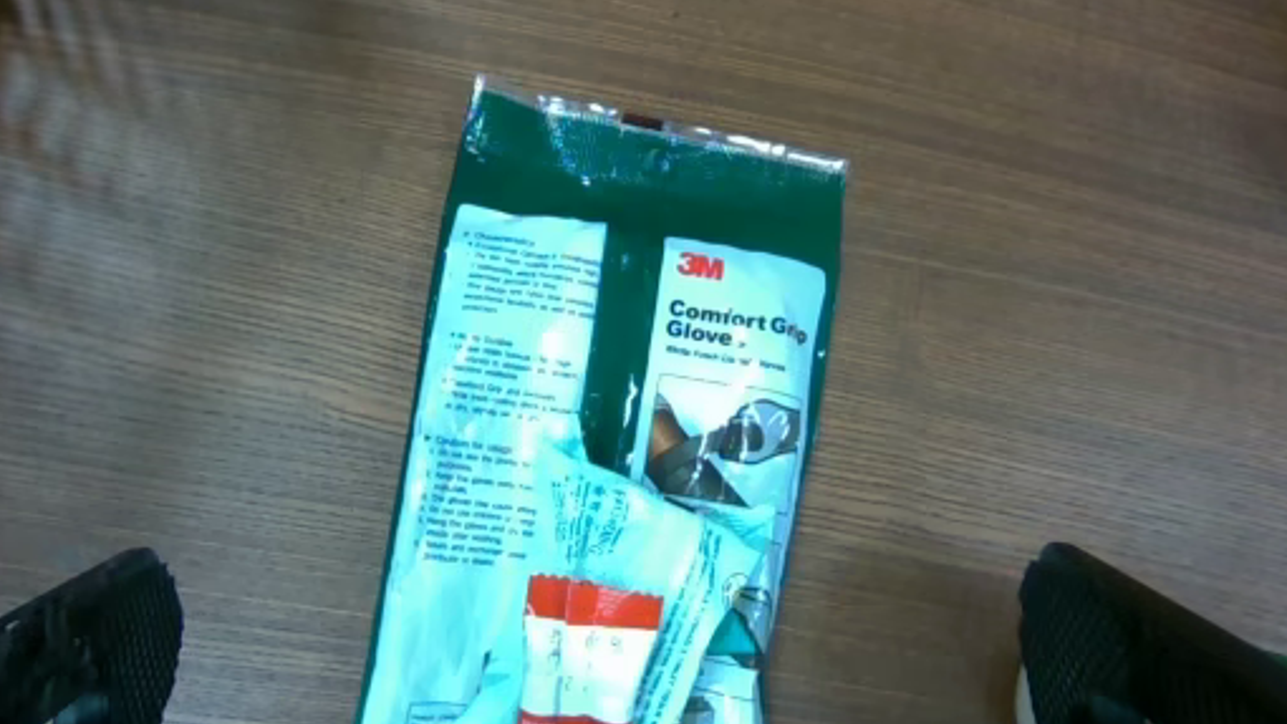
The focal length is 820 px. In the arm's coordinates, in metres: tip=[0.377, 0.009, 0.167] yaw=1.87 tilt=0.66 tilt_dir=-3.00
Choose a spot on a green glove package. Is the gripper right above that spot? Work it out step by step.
Green glove package: at (642, 377)
Spot straight below the gripper: (541, 518)
Offset right in the picture ≈ 0.032 m
Offset up in the picture ≈ 0.043 m
Picture right, in the arm's axes = (cos(yaw), sin(yaw)) = (cos(1.87), sin(1.87)) = (-0.295, 0.956)
Picture up, in the arm's axes = (-sin(yaw), cos(yaw)) = (-0.956, -0.295)
Move = offset right * picture right + offset up * picture up = 0.032 * (-0.295, 0.956) + 0.043 * (-0.956, -0.295) = (-0.051, 0.018) m
Target = tip + move = (0.377, 0.009) + (-0.051, 0.018) = (0.326, 0.027) m
Length of the move = sqrt((-0.051)^2 + 0.018^2) = 0.054 m
Lined up (within 0.02 m)? 0.054 >= 0.02, so no
